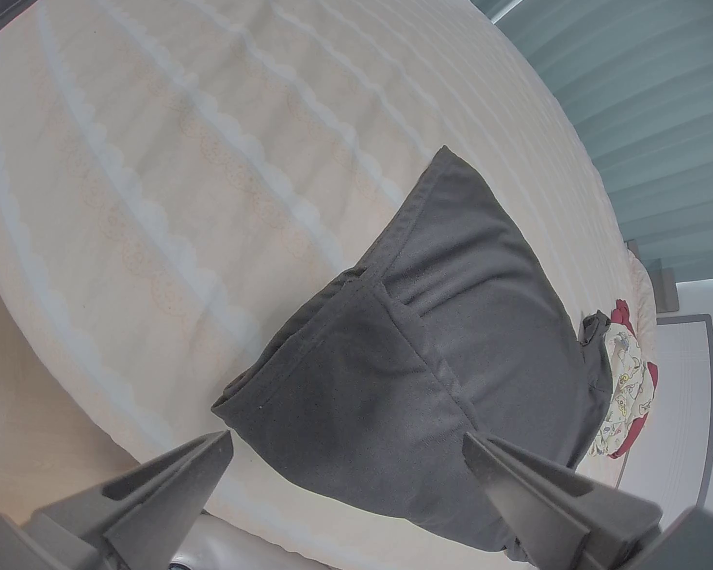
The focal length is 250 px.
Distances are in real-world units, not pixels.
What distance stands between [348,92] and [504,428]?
365 mm

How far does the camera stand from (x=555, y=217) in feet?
1.224

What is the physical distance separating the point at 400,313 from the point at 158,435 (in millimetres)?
172

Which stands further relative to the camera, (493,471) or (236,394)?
(236,394)

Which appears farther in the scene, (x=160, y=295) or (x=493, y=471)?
(x=160, y=295)

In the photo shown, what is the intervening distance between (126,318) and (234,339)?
63 millimetres

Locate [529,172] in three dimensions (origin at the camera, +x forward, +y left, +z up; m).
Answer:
(0.353, -0.281, 0.190)

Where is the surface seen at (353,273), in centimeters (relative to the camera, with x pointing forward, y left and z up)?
(17.0, 0.2, 0.8)

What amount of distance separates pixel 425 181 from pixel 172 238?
0.199m

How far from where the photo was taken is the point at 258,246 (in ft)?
0.476

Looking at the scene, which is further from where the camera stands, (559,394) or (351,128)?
(559,394)

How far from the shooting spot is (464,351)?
0.203m

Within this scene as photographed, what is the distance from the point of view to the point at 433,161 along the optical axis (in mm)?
223

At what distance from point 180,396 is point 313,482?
93 mm

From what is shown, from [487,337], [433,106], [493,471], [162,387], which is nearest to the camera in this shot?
[493,471]

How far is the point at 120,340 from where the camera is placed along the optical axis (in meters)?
0.100

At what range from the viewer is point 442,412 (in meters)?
0.180

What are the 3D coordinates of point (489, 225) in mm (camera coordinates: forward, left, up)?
(246, -138, 65)

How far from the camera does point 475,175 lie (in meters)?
0.239

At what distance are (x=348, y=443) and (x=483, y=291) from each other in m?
0.179

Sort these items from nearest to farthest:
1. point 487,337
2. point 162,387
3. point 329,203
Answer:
point 162,387 → point 329,203 → point 487,337

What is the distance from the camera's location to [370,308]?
0.166 metres

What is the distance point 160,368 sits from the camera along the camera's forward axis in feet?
0.353
